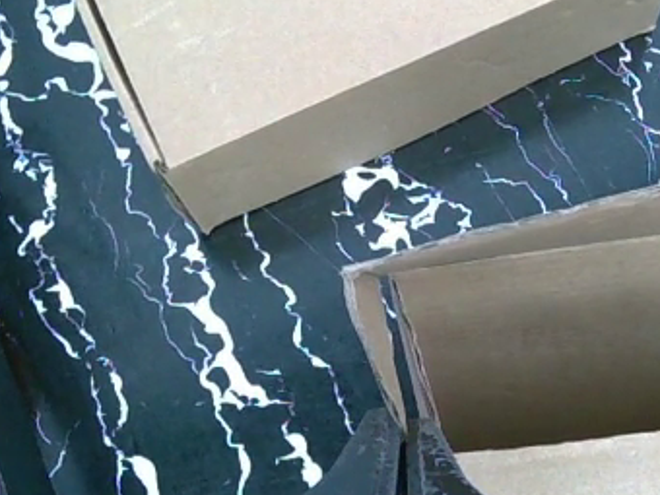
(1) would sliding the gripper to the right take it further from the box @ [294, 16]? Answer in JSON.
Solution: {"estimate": true}
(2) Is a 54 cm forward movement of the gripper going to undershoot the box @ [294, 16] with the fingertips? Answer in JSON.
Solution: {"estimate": false}
